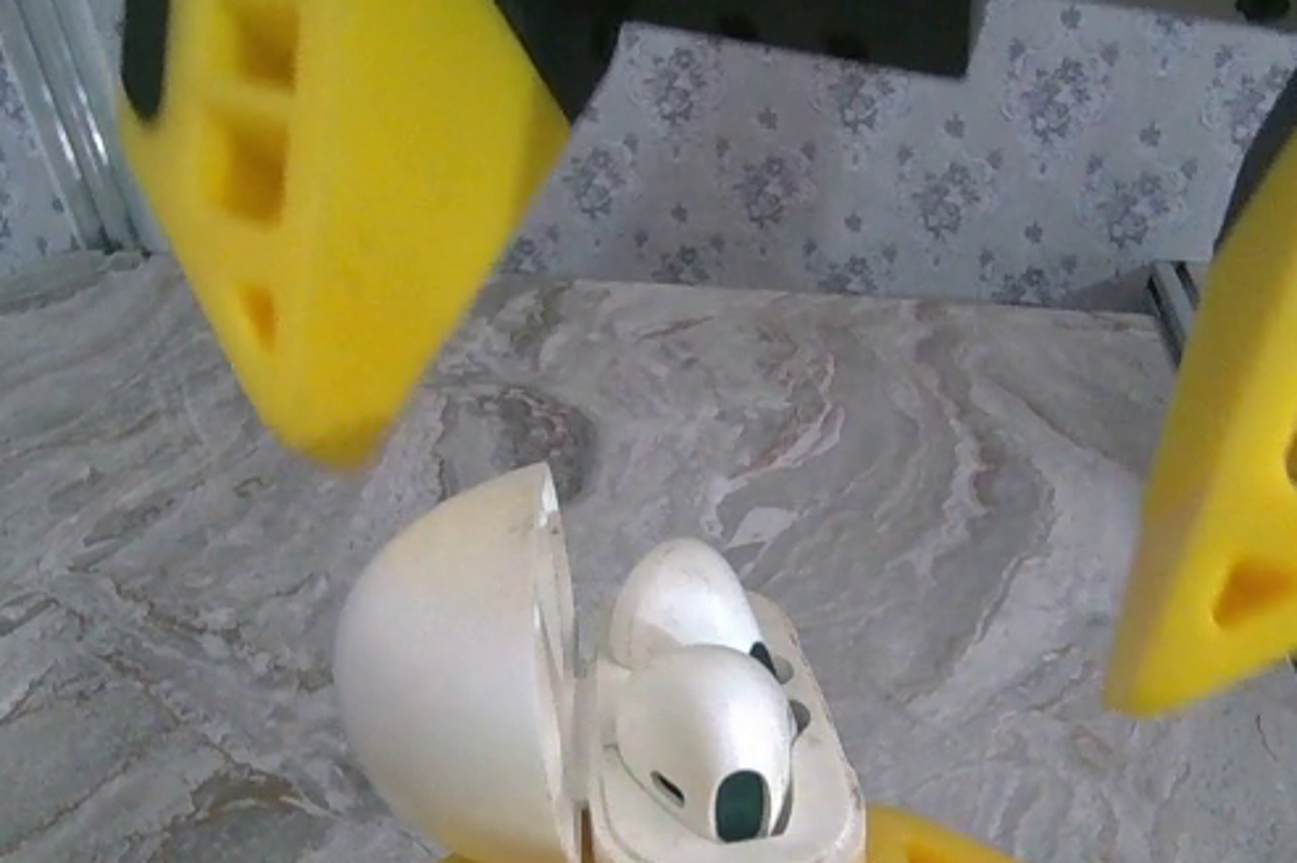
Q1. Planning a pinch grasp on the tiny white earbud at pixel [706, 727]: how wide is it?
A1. 1.3 cm

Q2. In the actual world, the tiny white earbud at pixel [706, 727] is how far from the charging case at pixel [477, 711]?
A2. 1.6 cm

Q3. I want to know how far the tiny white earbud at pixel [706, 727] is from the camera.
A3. 7.2 cm

